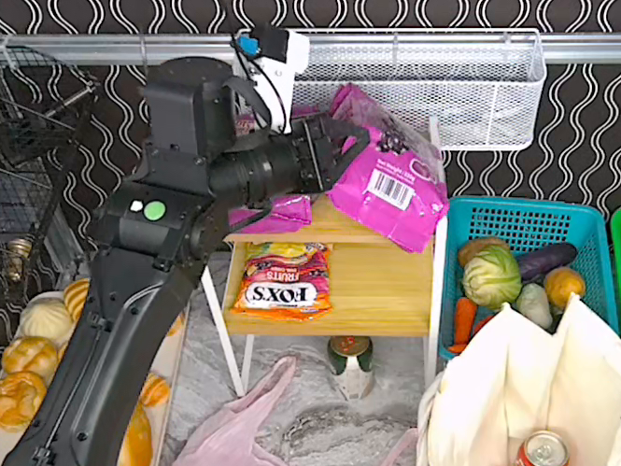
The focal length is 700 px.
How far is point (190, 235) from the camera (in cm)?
51.9
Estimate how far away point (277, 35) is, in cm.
61.0
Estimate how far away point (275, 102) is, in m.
0.58
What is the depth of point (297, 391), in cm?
105.4
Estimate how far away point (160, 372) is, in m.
1.07
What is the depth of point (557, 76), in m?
1.01
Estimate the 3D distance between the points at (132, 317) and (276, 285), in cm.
45.6
